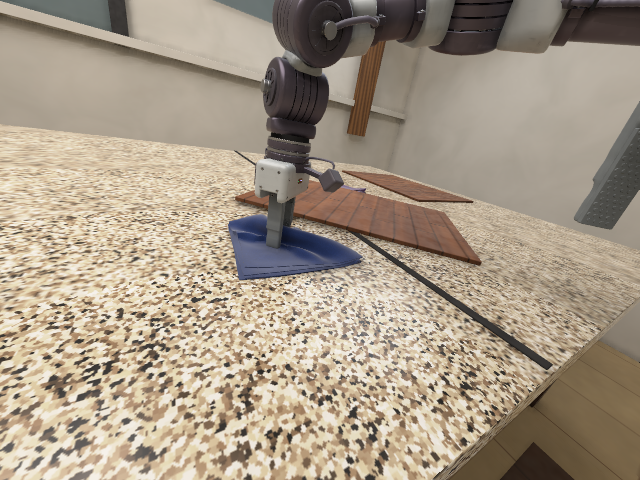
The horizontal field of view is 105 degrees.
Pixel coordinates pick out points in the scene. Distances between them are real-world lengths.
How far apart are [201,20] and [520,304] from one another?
2346mm

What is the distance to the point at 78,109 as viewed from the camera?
1.59 metres

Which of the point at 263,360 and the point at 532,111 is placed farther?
the point at 532,111

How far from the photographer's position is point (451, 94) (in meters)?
2.33

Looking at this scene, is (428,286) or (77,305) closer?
(77,305)

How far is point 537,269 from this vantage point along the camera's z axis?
0.53 metres

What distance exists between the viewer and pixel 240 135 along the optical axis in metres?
2.11

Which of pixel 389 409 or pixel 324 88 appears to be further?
pixel 324 88

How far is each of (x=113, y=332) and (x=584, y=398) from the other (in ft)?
6.03

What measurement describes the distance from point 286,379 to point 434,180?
2729 mm

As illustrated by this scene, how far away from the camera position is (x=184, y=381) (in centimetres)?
18.9

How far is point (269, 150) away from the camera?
0.35 metres

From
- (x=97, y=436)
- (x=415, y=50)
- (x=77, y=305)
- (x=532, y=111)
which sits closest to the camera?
(x=97, y=436)

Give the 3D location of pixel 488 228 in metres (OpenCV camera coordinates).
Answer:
(0.532, -0.036, 0.781)

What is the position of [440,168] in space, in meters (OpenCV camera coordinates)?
(1.207, -0.716, 2.478)

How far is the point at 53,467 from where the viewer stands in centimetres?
13.5

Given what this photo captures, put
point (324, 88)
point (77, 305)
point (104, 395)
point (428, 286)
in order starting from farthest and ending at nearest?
point (428, 286) → point (324, 88) → point (77, 305) → point (104, 395)

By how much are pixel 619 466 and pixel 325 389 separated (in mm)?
1486

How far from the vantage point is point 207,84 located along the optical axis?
1.85 m

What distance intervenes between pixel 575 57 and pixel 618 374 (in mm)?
1951

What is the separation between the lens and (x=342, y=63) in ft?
7.42

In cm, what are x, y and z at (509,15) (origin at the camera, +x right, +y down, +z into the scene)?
(23.3, -27.7, 30.5)

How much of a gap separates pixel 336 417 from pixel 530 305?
373 millimetres
